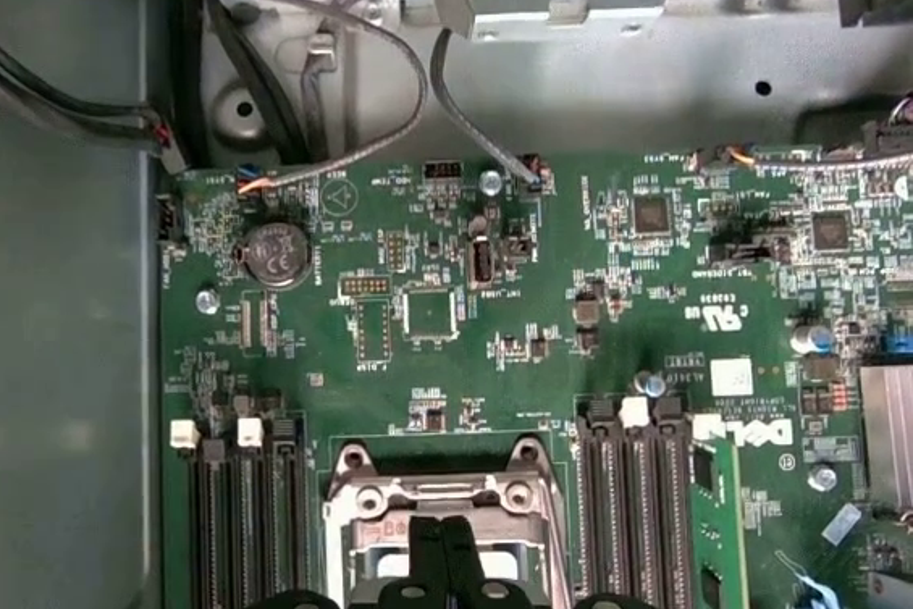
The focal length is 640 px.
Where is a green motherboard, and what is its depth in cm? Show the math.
Location: (642, 336)
Endpoints: (162, 400), (863, 400)
Apparent size = 863 - 162 = 701 px
Physical size ≈ 22.7 cm
Distance from the camera = focal length · physical size / apparent size = 640 · 22.7 / 701 = 20.7 cm
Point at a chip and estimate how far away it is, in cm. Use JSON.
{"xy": [648, 207], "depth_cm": 20.9}
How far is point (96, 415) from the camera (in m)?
0.17
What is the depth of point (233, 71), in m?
0.23
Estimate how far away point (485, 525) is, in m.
0.20
